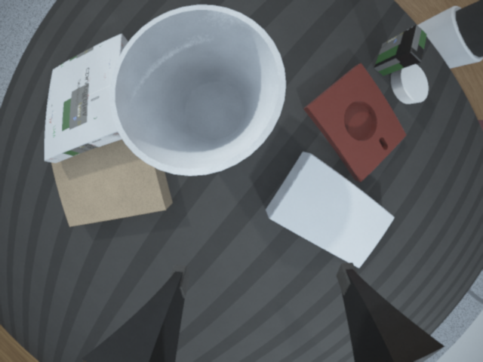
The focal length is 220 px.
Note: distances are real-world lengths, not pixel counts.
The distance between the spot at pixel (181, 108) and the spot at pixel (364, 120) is 0.169 meters.
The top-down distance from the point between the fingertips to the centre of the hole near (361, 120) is 0.135 meters.
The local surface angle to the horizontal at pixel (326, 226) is 0 deg.
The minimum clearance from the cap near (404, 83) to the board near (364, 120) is 0.024 meters.
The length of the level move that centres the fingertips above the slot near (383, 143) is 0.145 meters.
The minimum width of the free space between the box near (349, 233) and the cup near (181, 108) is 0.054 meters.
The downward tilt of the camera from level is 79 deg.
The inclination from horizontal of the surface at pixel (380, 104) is 0 deg.
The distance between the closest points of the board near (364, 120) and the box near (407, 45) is 0.019 meters.
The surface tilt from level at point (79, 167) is 0 deg.
